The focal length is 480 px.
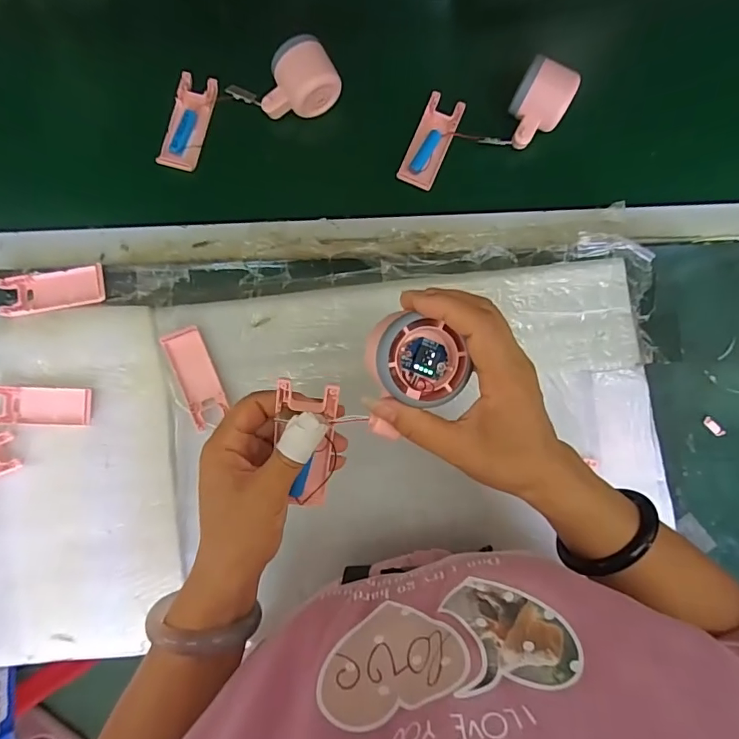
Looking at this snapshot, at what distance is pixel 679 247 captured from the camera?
20.40 inches

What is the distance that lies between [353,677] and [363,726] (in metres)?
0.025

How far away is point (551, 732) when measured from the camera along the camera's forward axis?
205 mm

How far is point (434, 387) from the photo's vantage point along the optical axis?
11.38 inches

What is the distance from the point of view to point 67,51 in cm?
68.8

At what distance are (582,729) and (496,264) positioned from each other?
40.8 centimetres

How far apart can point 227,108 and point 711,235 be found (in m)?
0.544

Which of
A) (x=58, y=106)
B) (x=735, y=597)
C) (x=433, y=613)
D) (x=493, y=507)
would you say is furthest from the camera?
(x=58, y=106)

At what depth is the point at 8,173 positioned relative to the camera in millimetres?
678

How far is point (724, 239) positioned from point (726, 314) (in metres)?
0.082

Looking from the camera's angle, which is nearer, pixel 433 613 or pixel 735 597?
pixel 433 613

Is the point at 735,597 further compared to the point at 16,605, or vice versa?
the point at 16,605

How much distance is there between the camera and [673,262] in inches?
20.49

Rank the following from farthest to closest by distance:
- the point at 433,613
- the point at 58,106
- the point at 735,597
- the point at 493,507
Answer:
the point at 58,106, the point at 493,507, the point at 735,597, the point at 433,613

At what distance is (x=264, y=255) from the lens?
20.03 inches

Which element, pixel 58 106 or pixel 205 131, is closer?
pixel 205 131

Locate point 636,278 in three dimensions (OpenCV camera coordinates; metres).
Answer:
(0.282, -0.096, 0.505)

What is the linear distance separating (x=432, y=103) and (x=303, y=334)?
0.953 ft

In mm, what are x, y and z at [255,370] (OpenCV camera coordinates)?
(-119, 1, 501)

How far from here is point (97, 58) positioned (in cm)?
72.8

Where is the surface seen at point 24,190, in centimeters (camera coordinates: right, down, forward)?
(-51.0, -26.6, 70.9)

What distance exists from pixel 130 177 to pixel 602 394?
2.773ft

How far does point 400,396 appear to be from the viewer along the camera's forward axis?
28.4 cm
